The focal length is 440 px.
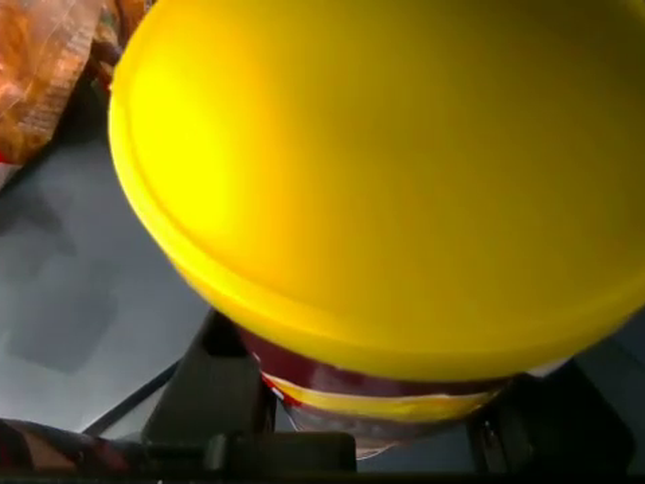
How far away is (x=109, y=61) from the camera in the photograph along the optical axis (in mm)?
293

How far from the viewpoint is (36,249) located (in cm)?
27.7

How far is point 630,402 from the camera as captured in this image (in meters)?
0.223

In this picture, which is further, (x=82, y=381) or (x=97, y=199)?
(x=97, y=199)

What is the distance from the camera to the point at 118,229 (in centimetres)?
28.3

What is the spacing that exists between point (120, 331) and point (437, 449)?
0.181m

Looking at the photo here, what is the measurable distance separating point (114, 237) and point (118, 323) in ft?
0.192

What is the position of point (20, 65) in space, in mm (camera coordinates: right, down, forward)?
(-175, -102, 257)

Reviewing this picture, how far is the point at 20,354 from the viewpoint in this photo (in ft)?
0.803

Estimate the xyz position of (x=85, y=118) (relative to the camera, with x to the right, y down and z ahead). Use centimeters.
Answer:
(-17.5, -9.1, 32.7)

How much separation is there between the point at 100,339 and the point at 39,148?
15.2 centimetres

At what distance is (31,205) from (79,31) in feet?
0.383

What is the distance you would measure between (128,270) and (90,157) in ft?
0.324

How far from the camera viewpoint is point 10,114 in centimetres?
27.8

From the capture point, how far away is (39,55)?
257 millimetres

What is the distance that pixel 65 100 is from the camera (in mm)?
291

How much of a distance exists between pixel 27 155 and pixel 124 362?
16.9 centimetres

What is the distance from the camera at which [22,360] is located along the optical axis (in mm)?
243

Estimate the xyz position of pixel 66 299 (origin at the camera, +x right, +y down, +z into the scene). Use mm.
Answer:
(-150, 34, 260)

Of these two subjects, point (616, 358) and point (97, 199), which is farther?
point (97, 199)
